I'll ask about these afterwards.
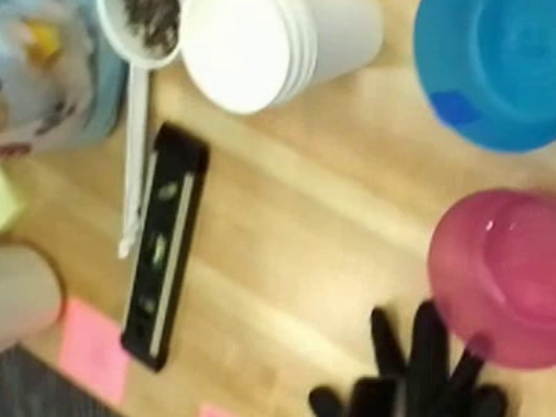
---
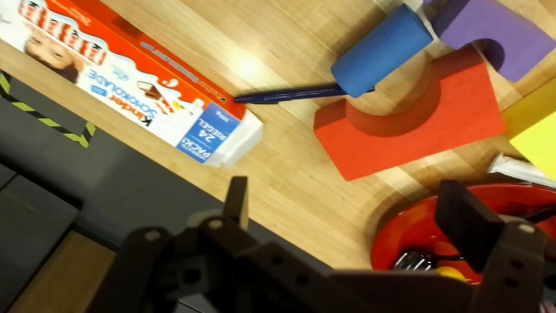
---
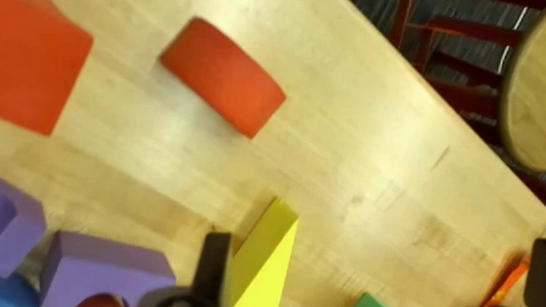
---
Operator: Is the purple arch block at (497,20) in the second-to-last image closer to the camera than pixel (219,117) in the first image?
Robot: Yes
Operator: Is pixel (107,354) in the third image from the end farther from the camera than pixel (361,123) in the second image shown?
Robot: Yes
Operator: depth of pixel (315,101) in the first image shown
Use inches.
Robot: 28.3in
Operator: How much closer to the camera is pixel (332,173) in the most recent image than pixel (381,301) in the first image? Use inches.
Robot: 11.9in
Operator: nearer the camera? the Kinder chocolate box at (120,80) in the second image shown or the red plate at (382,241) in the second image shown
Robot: The Kinder chocolate box
